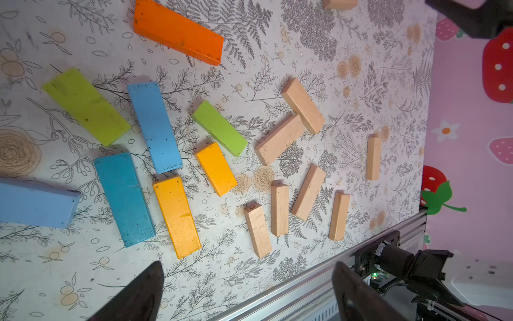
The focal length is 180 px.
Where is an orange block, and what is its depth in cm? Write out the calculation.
Location: (159, 23)
Endpoints: (171, 47), (184, 17)
Apparent size = sqrt((184 - 171)^2 + (47 - 17)^2) = 33 px
True size ≈ 3.3 cm
Distance from the camera = focal length * true size / apparent size = 180 * 3.3 / 33 = 18.0 cm
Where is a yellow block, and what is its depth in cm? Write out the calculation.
Location: (170, 192)
Endpoints: (166, 180), (190, 253)
Apparent size = sqrt((190 - 166)^2 + (253 - 180)^2) = 77 px
True size ≈ 8.9 cm
Distance from the camera = focal length * true size / apparent size = 180 * 8.9 / 77 = 20.8 cm
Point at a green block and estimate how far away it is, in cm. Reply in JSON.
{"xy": [68, 88], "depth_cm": 15.4}
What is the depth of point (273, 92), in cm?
26.9
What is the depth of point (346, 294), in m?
0.080
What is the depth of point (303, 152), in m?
0.312
